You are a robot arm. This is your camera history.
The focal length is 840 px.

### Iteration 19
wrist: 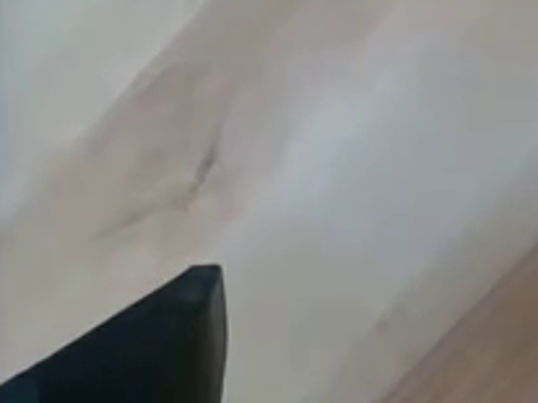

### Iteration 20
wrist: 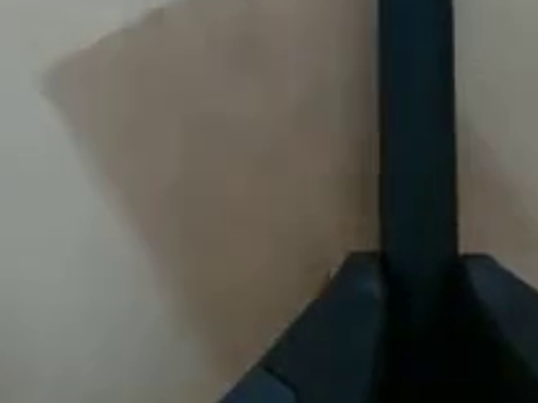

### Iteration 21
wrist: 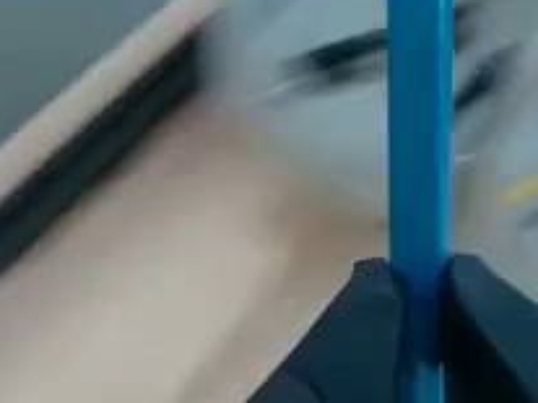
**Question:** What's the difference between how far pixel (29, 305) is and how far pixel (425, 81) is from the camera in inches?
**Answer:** ~11.2 in

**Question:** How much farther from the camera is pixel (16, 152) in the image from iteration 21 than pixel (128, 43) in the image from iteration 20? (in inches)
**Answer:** 11.5 in

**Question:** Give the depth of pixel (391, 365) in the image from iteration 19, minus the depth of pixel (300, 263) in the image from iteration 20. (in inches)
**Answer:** 4.4 in

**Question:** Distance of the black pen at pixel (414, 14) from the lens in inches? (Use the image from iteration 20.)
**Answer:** ~3.9 in

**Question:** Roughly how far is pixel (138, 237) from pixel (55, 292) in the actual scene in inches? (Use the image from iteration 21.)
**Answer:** ~1.7 in

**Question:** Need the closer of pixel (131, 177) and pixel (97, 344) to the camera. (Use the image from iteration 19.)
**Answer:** pixel (97, 344)

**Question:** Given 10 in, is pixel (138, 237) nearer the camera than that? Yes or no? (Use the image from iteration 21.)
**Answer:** no

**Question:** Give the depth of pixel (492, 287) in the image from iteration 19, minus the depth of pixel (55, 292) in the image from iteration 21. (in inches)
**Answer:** -6.9 in

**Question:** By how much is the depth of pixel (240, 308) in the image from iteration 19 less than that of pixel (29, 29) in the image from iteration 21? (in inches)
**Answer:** 47.8 in

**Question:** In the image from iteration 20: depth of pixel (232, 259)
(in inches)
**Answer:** ~3.9 in

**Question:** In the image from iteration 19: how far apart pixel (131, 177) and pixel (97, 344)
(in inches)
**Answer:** ~5.5 in

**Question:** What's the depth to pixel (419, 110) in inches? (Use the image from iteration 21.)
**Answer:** ~3.7 in

